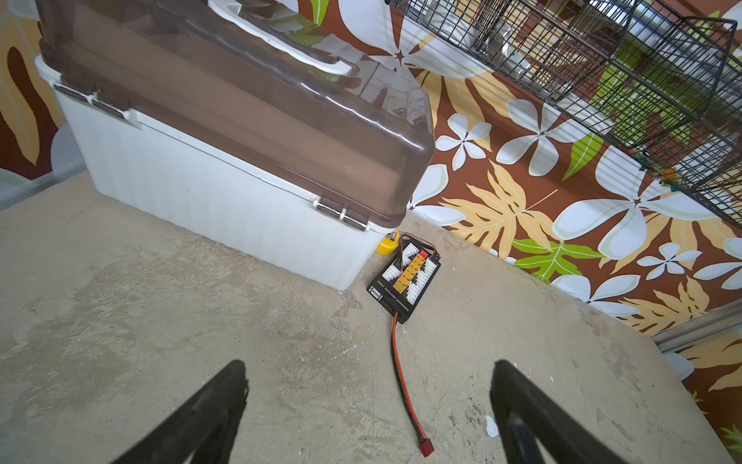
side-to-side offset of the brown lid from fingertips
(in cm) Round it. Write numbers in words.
Two centimetres to the left
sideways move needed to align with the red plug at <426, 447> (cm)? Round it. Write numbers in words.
Six centimetres to the right
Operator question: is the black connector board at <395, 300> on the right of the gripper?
Yes
